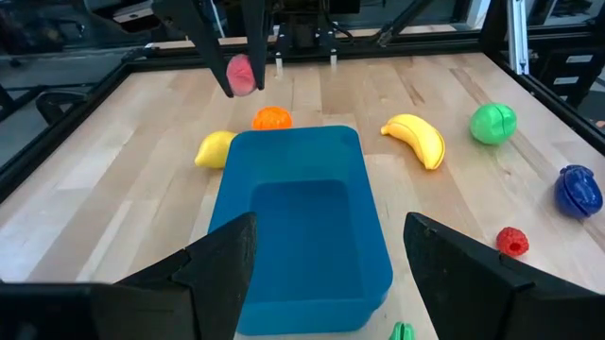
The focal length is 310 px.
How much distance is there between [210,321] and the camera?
66 mm

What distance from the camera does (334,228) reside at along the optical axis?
0.984 feet

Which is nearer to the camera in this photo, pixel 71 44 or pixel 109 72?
pixel 109 72

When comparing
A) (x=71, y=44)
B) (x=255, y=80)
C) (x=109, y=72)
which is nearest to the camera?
(x=255, y=80)

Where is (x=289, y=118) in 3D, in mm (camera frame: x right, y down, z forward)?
(-21, -73, 408)

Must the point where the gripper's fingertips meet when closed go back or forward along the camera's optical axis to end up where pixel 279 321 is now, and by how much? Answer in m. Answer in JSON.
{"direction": "forward", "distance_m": 0.099}

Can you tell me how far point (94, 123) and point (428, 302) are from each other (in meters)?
0.555

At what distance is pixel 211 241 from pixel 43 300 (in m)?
0.044

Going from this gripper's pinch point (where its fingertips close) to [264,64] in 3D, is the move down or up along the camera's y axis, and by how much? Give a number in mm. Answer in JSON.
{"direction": "up", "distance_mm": 104}

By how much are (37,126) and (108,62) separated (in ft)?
3.835

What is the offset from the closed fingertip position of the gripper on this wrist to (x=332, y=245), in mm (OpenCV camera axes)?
(15, 47, 175)

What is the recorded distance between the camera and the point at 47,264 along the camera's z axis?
0.287m

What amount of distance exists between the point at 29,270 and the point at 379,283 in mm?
319

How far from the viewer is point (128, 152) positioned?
418mm

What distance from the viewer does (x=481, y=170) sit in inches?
13.82

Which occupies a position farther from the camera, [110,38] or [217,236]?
[110,38]

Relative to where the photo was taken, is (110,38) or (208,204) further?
(110,38)

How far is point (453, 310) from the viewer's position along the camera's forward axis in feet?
0.250

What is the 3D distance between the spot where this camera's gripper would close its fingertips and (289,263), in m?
0.176

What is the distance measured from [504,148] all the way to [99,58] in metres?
3.897

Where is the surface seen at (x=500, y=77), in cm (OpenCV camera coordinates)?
(33.9, -16.6, 52.7)

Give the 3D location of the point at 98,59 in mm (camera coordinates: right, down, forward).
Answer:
(-2165, -1202, 3174)

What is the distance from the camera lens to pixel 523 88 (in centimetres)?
49.4

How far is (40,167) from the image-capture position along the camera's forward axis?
0.403 metres

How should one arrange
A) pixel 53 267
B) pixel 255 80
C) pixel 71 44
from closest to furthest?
pixel 255 80 < pixel 53 267 < pixel 71 44

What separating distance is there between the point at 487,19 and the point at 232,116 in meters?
0.516

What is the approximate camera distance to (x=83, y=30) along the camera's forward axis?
10.329 ft
